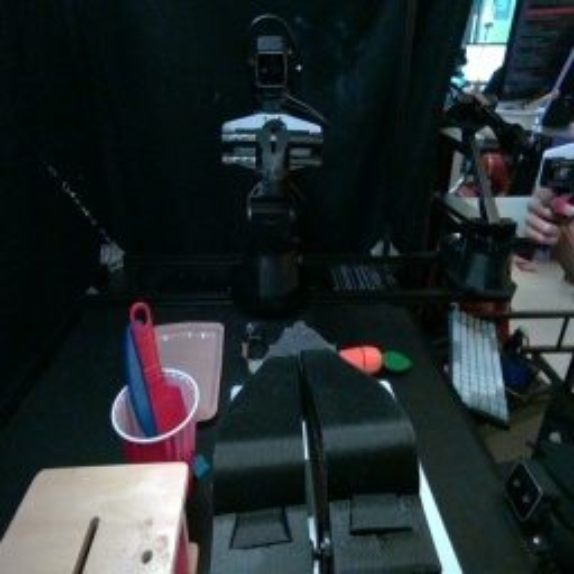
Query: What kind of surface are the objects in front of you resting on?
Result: They are on a black tabletop with dark curtains around it.
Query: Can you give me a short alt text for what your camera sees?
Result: A black gripper reaches over a dark table with a cup of utensils, a wooden box and a toy carrot, facing a robot arm.
Query: Is the camera closer to the point at <140, 380> than to the point at <301, 176>?
Result: yep
Query: distance from the point at <140, 380> to the point at <368, 202> (centimeters)?
Result: approximately 68.9 cm
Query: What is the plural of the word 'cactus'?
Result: Cacti or cactuses
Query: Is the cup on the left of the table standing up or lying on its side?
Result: Standing upright
Query: the point at <368, 202> or the point at <66, 158> nearer to camera
Result: the point at <66, 158>
Query: If you measured from the camera, would the point at <52, 162> or the point at <137, 543> be closer?
Result: the point at <137, 543>
